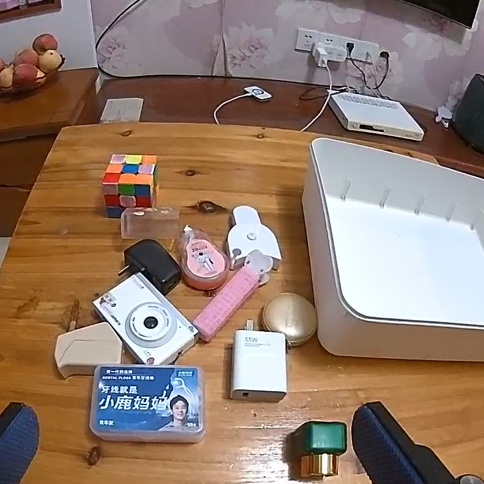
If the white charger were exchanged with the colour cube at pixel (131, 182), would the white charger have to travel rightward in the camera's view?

no

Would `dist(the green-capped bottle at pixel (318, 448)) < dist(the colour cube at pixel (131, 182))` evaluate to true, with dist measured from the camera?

yes

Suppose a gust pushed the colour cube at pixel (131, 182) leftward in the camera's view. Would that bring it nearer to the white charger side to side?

no

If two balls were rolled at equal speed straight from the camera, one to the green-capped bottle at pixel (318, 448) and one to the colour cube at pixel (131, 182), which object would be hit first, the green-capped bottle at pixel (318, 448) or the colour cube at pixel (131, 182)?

the green-capped bottle

